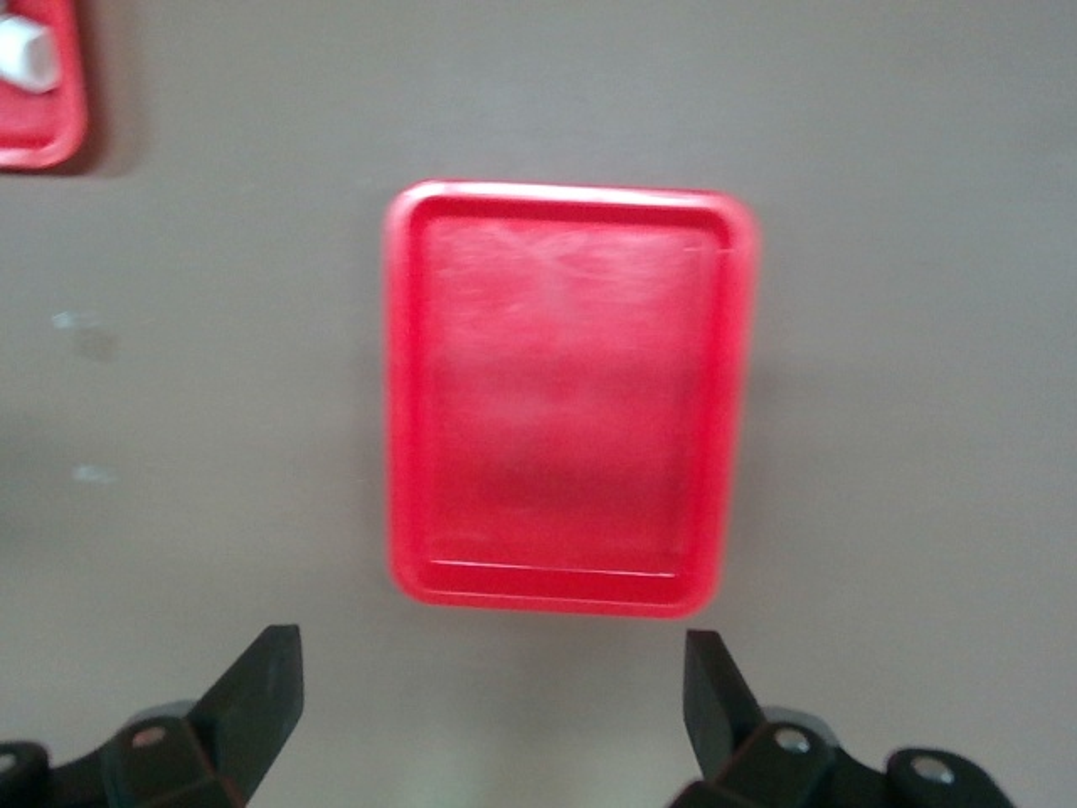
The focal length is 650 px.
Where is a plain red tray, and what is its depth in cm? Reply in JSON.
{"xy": [569, 320], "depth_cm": 50.9}
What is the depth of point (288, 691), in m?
0.145
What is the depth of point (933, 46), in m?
0.456
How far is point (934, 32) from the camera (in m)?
0.454
